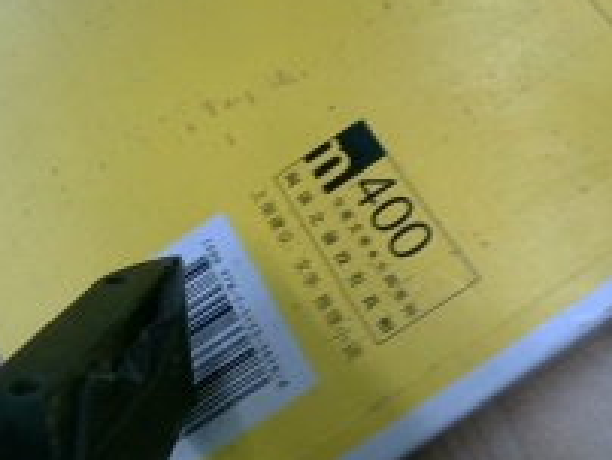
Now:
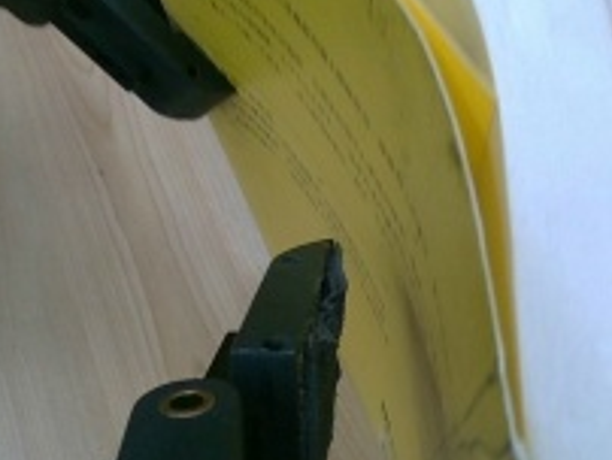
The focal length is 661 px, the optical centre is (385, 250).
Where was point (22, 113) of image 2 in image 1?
out of view
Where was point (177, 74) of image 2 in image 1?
moved
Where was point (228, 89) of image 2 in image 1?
moved
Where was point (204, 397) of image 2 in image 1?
on the gripper
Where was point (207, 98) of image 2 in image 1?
moved
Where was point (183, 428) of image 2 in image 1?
on the gripper
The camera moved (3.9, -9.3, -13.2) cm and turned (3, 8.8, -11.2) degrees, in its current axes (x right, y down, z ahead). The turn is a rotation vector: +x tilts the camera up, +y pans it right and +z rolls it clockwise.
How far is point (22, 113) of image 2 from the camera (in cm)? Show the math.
In image 1: out of view, so can't triangulate
Estimated depth ≈ 33.8 cm
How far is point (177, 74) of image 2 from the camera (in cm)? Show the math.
In image 1: it moved, so can't triangulate
Estimated depth ≈ 16.2 cm
